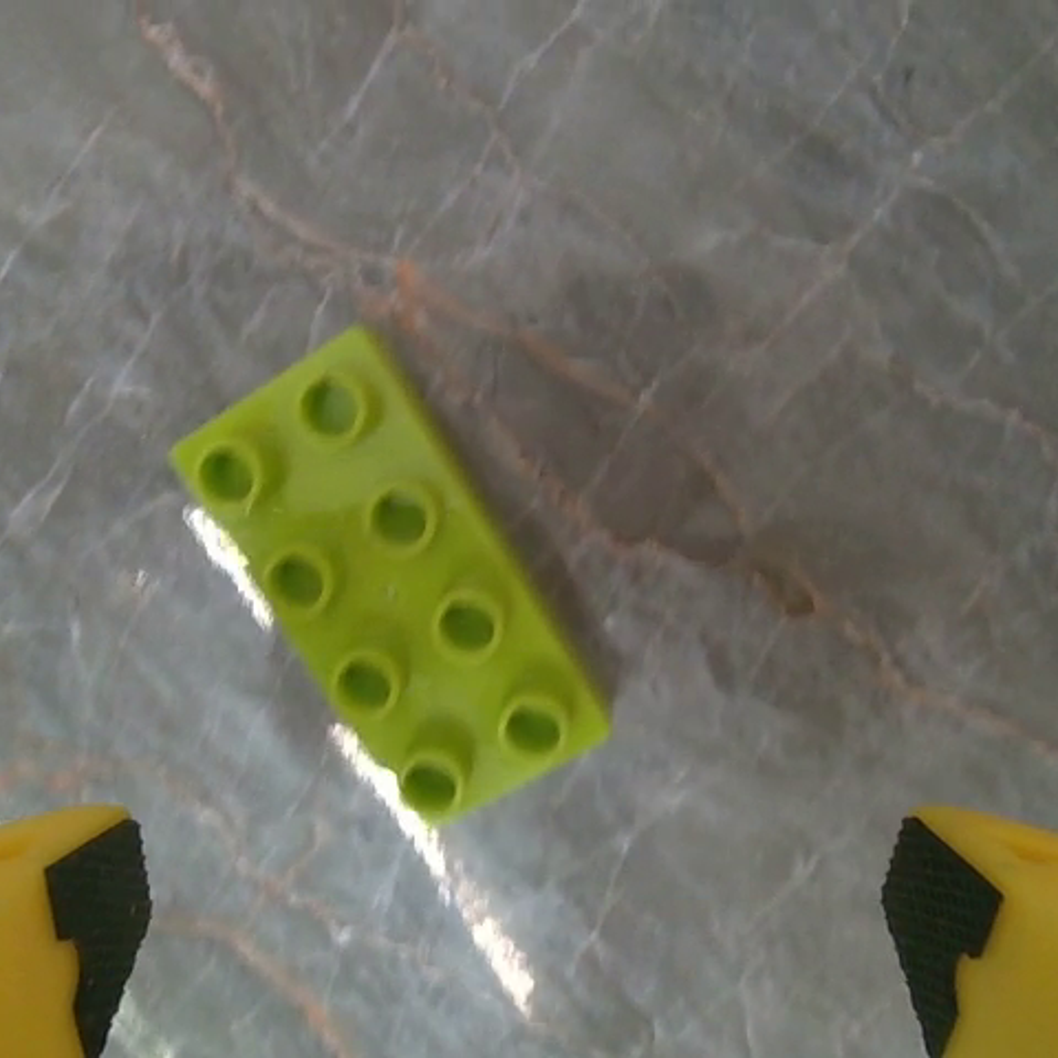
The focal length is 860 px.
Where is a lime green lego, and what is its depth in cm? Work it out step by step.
Pixel: (397, 589)
Endpoints: (266, 387), (528, 779)
Span in the image = sqrt((528 - 266)^2 + (779 - 387)^2) = 471 px
Actual span: about 6.2 cm
Depth = focal length * actual span / span in the image = 860 * 6.2 / 471 = 11.3 cm
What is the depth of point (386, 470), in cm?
11.0
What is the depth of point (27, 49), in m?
0.115
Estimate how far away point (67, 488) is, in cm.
12.6
